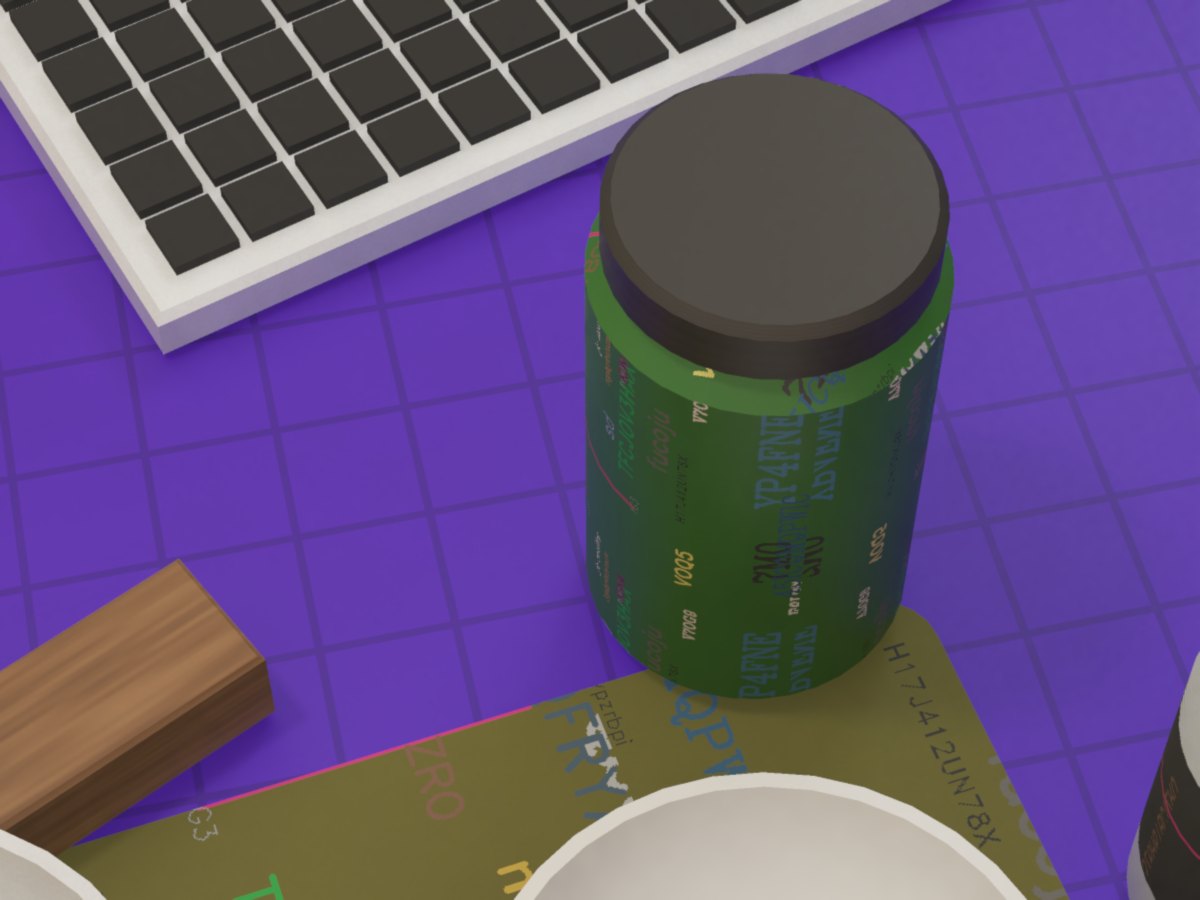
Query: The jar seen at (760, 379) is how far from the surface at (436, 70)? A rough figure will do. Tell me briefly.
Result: Best guess: 20 cm.
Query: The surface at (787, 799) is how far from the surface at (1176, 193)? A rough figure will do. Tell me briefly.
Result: Best guess: 21 cm.
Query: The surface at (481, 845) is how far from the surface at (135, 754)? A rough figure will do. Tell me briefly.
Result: Best guess: 7 cm.
